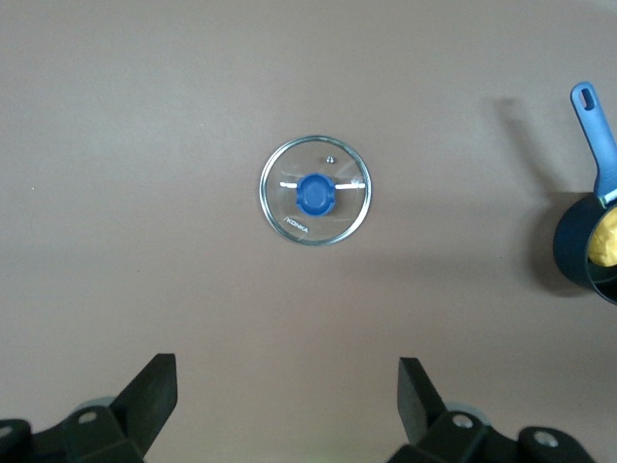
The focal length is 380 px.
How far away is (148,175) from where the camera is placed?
23.28 inches

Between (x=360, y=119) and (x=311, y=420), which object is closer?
(x=360, y=119)

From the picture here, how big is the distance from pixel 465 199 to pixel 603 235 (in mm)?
205

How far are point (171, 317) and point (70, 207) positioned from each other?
9.38 inches

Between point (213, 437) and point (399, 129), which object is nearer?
point (399, 129)

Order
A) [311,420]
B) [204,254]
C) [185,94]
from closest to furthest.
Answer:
1. [185,94]
2. [204,254]
3. [311,420]

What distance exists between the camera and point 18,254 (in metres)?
0.613

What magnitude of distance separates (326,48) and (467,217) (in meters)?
0.341

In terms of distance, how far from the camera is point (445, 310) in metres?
0.628

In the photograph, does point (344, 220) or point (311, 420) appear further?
point (311, 420)

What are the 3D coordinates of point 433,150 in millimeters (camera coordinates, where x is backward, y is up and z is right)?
(-585, 125, 194)

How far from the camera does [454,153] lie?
58.5cm

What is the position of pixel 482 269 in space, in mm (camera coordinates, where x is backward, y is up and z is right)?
(-617, -63, 286)

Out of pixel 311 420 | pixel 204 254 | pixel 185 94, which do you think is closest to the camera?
pixel 185 94

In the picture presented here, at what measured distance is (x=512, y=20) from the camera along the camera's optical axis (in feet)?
1.817

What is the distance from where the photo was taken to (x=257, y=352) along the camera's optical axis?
64.1 cm

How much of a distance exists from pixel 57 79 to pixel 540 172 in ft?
2.480

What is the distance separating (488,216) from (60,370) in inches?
30.17

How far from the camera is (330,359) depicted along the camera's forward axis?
643mm

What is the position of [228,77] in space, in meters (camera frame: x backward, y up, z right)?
(-0.567, 0.230, -0.120)

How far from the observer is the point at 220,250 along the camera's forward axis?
0.612 meters

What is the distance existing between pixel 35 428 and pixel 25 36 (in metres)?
0.649

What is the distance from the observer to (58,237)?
0.608 metres
